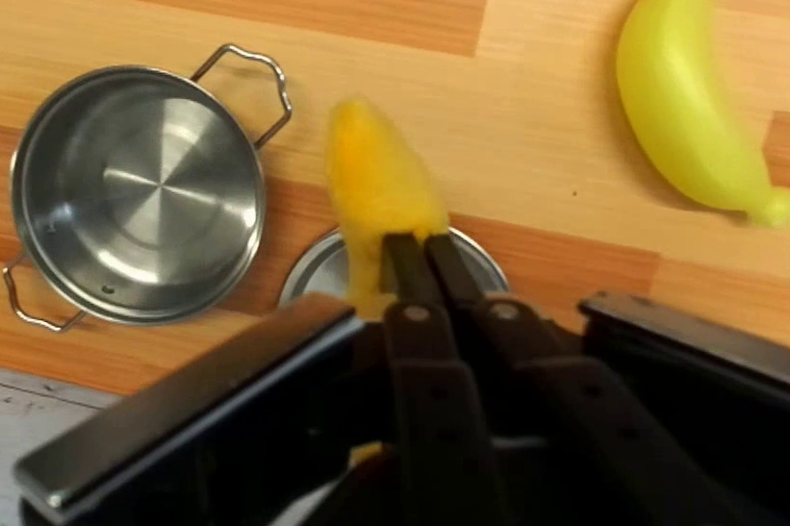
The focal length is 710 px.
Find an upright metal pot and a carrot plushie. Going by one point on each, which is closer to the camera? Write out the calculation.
Upright metal pot: at (135, 196), depth ≈ 29.9 cm
Carrot plushie: at (377, 187), depth ≈ 17.9 cm
Comparison: 17.9 < 29.9
Closer to the camera: carrot plushie
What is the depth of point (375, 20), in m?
0.28
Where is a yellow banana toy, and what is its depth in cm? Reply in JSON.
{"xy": [679, 101], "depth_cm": 24.1}
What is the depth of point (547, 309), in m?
0.29
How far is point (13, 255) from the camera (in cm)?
31.7
